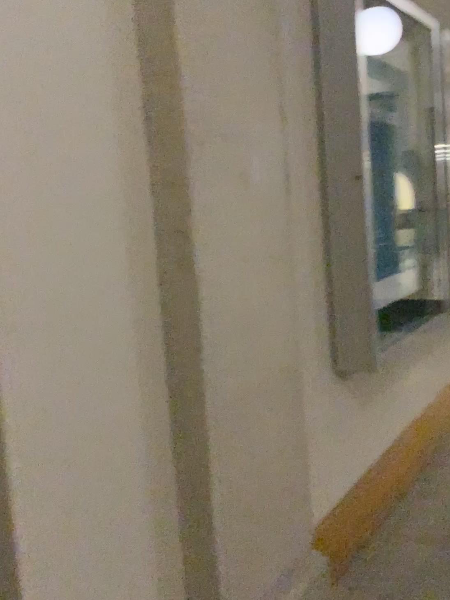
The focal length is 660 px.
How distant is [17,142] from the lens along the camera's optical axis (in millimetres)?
1265

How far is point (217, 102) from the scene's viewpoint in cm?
169

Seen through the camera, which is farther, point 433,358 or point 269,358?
point 433,358

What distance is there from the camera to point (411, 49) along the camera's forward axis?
326 cm

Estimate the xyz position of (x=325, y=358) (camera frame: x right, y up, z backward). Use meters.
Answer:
(0.40, -0.23, -2.63)

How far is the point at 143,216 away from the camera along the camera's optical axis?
1.59 meters

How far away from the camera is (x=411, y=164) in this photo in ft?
10.9

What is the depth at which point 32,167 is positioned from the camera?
1.30 m

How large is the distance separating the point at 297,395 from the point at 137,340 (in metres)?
0.79

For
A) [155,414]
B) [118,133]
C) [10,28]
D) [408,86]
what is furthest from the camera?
[408,86]

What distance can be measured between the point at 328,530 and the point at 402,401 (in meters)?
1.20

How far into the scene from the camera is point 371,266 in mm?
3003

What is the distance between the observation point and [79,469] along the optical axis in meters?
1.43

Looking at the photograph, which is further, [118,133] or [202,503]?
[202,503]

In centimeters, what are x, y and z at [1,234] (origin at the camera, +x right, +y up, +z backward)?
(-42, 12, -124)

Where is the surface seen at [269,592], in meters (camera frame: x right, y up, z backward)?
(0.13, -0.84, -1.93)

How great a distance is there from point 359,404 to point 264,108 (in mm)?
1571

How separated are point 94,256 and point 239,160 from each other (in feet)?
1.79

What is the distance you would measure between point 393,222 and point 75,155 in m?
2.09

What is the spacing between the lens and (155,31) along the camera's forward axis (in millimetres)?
1504

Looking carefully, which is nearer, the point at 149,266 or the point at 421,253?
the point at 149,266

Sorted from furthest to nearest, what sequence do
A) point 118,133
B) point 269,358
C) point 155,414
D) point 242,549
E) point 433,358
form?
point 433,358 > point 269,358 > point 242,549 > point 155,414 > point 118,133

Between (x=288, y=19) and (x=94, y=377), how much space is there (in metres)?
1.50
